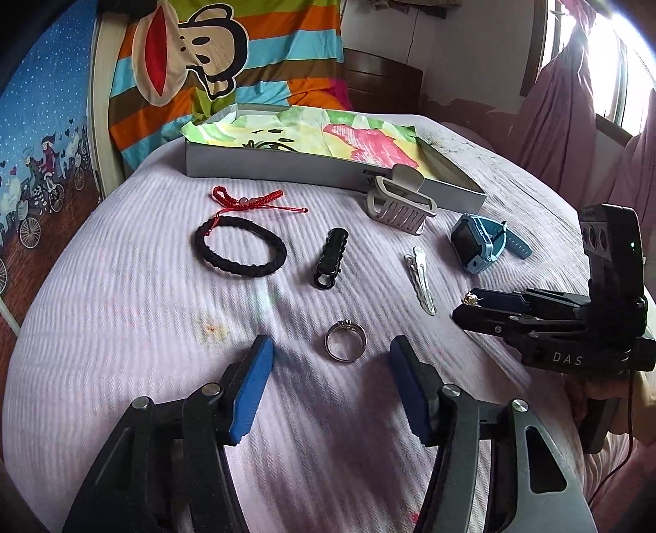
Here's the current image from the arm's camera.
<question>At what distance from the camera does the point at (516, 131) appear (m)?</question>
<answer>0.818 meters</answer>
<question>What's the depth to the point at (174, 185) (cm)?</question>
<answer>16.9 centimeters</answer>
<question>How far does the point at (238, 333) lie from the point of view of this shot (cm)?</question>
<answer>10.3 centimeters</answer>
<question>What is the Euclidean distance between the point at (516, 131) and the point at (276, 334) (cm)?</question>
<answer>138.3 centimeters</answer>
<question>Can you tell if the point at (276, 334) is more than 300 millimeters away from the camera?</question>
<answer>no</answer>
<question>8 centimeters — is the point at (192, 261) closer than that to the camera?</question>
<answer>no</answer>
